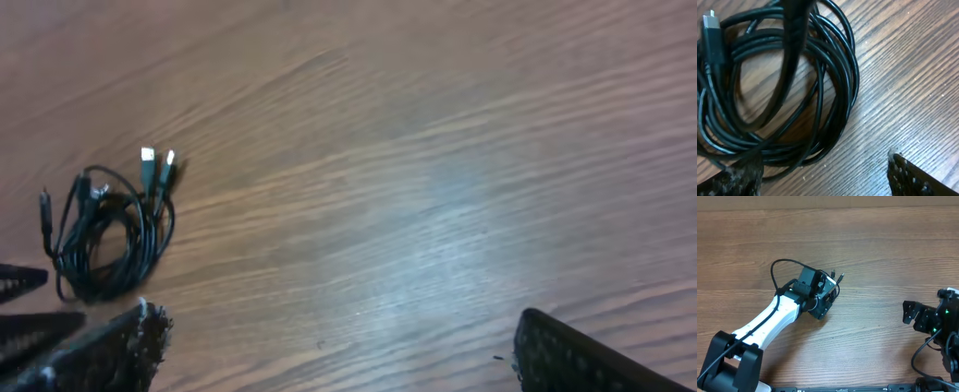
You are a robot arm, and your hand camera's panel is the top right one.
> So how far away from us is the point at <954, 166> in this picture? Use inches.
Estimated at 5.8 in.
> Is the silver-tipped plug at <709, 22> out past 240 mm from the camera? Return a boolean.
False
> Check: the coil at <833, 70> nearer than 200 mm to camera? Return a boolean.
True
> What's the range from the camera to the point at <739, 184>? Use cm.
Somewhere near 7.2 cm.
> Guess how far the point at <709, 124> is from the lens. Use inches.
Its depth is about 5.3 in.
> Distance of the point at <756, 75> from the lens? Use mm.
Its depth is about 141 mm.
